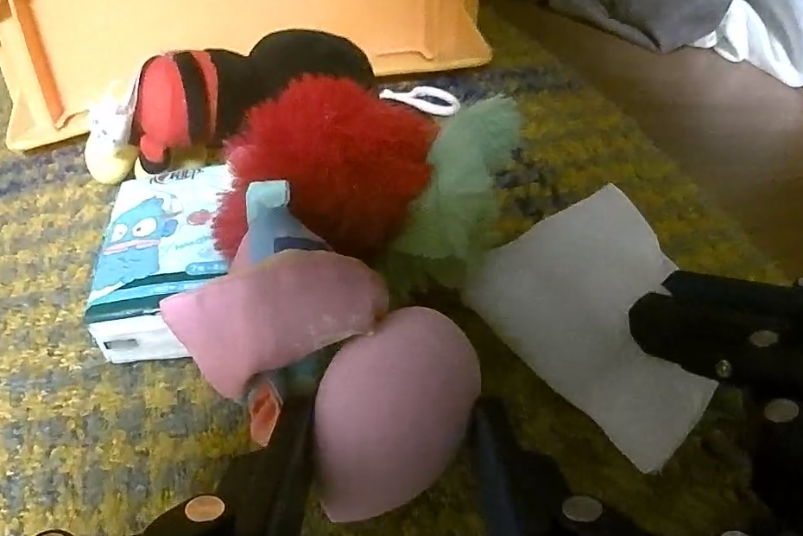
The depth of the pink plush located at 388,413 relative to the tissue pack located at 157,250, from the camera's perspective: closer.
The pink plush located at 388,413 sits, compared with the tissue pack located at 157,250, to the right in the photo.
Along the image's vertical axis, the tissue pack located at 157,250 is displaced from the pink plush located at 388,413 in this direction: up.
